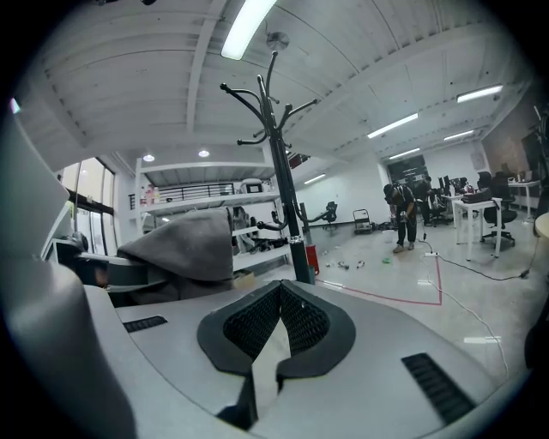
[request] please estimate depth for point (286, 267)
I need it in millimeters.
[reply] Roughly 2157 mm.
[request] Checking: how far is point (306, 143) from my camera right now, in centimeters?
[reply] Its depth is about 289.6 cm.
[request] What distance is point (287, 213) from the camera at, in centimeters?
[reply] Roughly 40.0 cm.
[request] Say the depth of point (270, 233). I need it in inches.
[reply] I'd estimate 192.0 in.
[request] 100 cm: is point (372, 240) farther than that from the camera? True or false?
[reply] true
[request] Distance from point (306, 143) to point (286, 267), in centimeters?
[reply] Around 285.5 cm.
